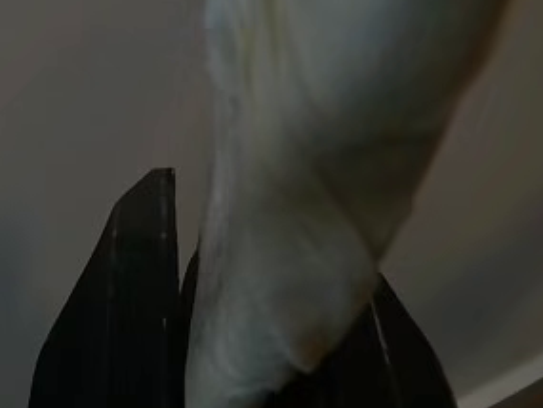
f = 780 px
Q1. What's the distance to pixel <162, 359> from the camera position? Measure in centimeters.
A1. 7.2 cm

Q2. How far back from the lens is pixel <176, 296>? Measure in centimeters.
A2. 7.7 cm

Q3. the depth at pixel <221, 391>? Measure in centimeters.
A3. 7.2 cm

Q4. Has pixel <441, 8> got more than 4.4 cm of space between it and the camera? Reply YES or NO.
A4. YES

Q5. If I drew a straight line from pixel <176, 296> to pixel <162, 359>, how long would it be? Measure in centimeters.
A5. 0.8 cm

Q6. What depth does the camera see pixel <193, 391> at? Measure in centimeters.
A6. 7.3 cm

Q7. how far away is pixel <126, 336> from the camera in this shot
Measure in centimeters.
A7. 7.2 cm

